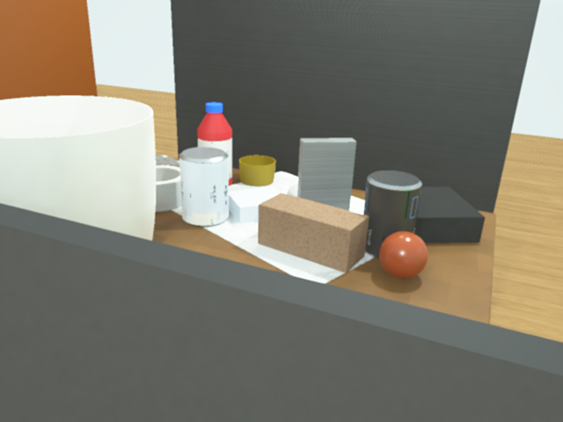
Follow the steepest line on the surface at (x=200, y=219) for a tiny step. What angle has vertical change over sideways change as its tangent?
90°

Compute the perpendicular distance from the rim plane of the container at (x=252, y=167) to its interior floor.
3.5 centimetres

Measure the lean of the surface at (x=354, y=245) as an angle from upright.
0°

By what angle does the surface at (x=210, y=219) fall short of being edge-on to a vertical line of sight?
0°

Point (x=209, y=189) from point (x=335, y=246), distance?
21.7 centimetres

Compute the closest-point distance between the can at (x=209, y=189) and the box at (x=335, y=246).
8.3 centimetres

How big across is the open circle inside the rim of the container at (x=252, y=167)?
6.7 centimetres

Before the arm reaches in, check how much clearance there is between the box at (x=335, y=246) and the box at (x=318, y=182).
4.3 centimetres

